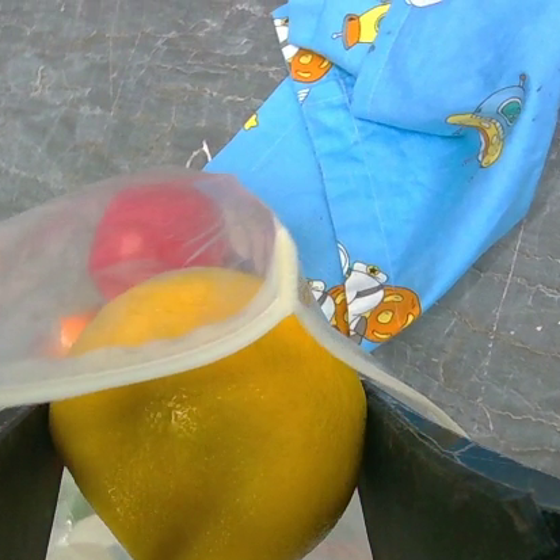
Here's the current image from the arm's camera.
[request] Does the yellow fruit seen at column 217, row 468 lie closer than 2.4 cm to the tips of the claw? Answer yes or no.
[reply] no
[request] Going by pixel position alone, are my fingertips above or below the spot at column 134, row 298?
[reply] below
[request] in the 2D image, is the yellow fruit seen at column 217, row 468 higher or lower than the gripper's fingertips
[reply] lower
